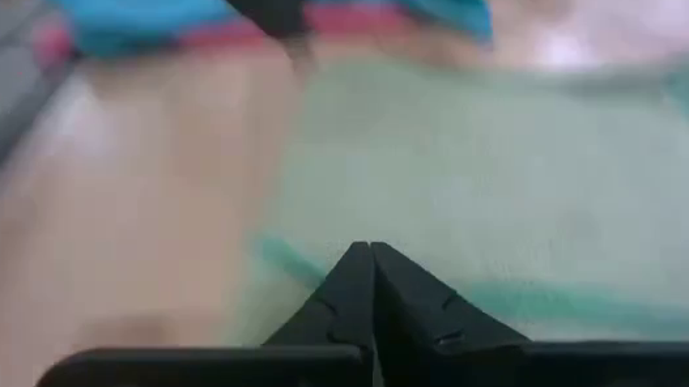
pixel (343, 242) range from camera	0.152 m
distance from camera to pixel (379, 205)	0.171 m
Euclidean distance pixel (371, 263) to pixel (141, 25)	0.229 m
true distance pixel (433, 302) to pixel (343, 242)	0.081 m
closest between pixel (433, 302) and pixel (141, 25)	pixel (433, 302)
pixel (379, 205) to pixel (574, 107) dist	0.149 m
